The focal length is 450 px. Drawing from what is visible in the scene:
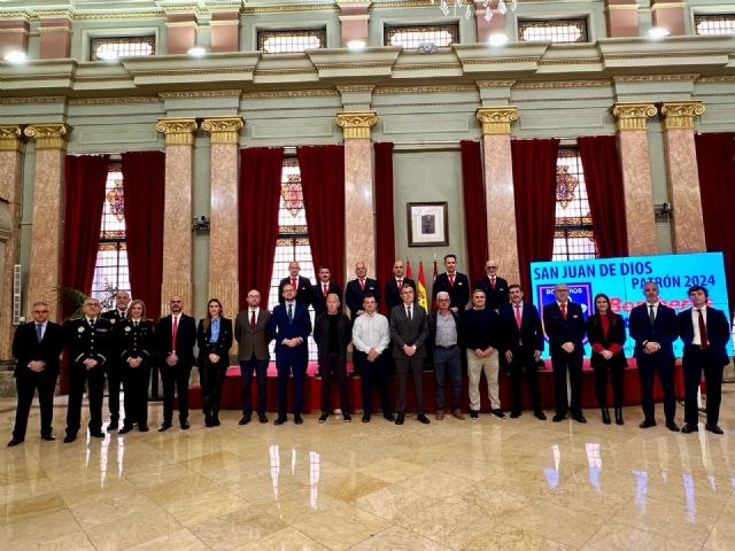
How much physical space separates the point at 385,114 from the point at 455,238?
7.32ft

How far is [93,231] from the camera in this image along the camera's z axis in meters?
7.00

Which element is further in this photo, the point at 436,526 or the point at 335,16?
the point at 335,16

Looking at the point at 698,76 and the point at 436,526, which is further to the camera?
the point at 698,76

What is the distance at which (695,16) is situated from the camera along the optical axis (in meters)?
7.21

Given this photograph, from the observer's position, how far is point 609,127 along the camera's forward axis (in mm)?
7000

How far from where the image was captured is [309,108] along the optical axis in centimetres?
714

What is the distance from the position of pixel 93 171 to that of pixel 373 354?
5614 mm

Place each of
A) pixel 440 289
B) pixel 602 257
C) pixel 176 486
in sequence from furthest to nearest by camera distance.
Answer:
pixel 602 257
pixel 440 289
pixel 176 486

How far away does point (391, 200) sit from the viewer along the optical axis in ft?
22.6

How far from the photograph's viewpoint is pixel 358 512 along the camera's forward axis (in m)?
2.38

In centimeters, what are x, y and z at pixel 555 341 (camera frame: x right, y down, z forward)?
(183, 64, 443)

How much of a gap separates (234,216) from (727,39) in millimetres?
7694

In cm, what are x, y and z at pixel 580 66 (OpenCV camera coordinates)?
(323, -318, 690)

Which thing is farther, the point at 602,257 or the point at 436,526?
the point at 602,257

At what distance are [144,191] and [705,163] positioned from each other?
28.0 ft

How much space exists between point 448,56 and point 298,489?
6402mm

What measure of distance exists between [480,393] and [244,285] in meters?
3.81

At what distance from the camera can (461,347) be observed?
468cm

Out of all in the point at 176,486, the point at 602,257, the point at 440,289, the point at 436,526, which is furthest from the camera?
the point at 602,257

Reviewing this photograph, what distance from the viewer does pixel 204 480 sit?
289 cm

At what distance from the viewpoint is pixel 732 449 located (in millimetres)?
3398

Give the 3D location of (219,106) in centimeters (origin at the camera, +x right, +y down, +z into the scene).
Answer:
(-230, -264, 707)
